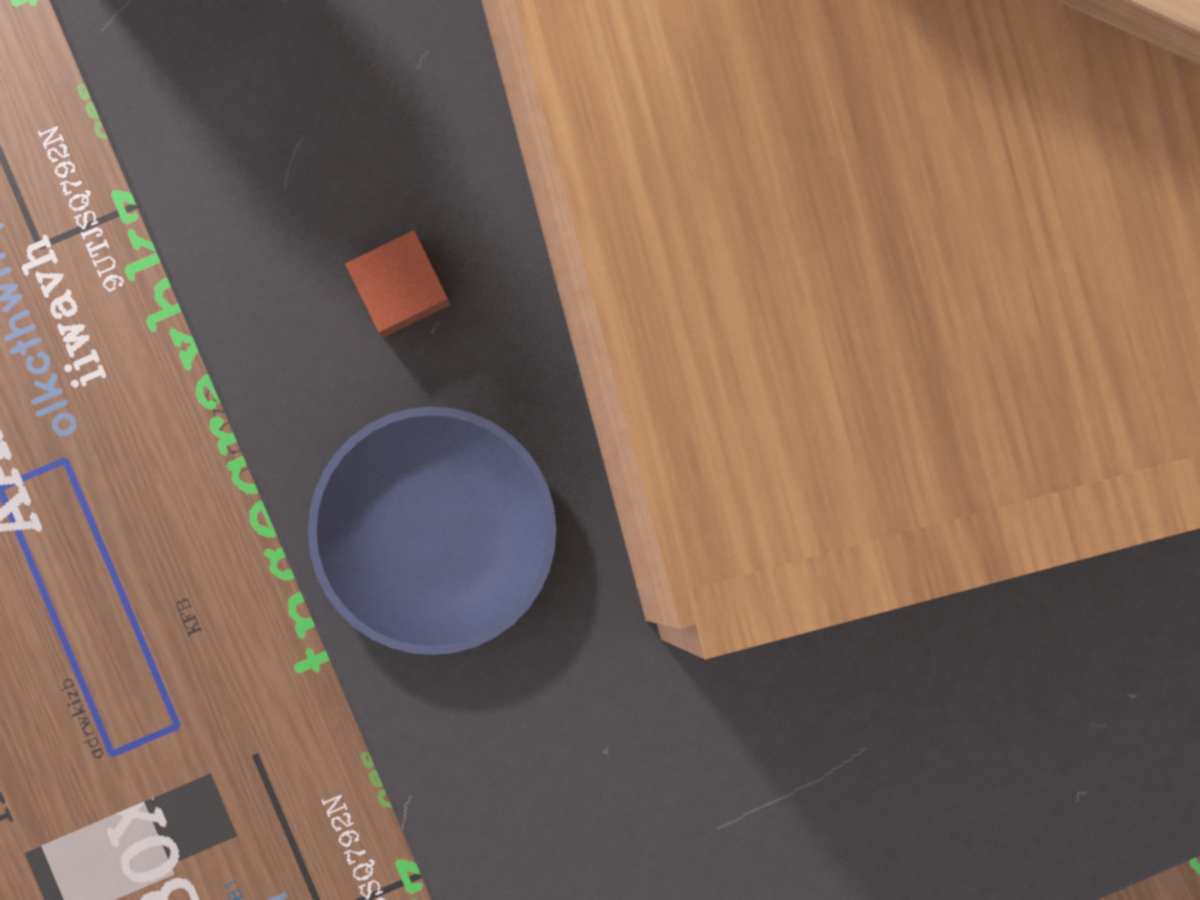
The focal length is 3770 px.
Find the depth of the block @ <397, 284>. 1.30 m
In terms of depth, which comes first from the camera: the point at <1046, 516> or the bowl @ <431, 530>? the point at <1046, 516>
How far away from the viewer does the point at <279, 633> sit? 2.04 m
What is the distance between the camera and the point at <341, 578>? 1.31 m
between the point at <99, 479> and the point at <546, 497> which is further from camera the point at <99, 479>
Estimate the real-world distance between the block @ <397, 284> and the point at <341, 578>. 0.10 m
